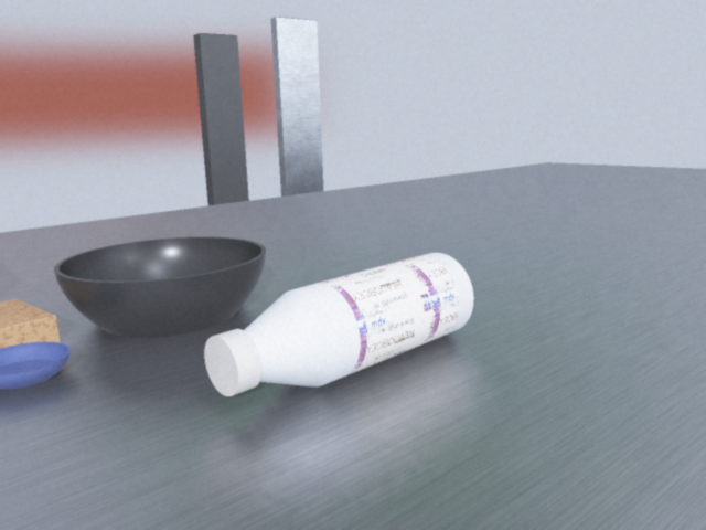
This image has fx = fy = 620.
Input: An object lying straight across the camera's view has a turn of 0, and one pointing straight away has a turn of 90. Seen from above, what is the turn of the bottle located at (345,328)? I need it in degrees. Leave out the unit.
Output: 44
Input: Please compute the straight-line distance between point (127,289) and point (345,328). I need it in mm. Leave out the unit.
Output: 155
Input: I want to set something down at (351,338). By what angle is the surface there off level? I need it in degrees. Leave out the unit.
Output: 82
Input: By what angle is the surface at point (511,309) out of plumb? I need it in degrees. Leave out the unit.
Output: 90
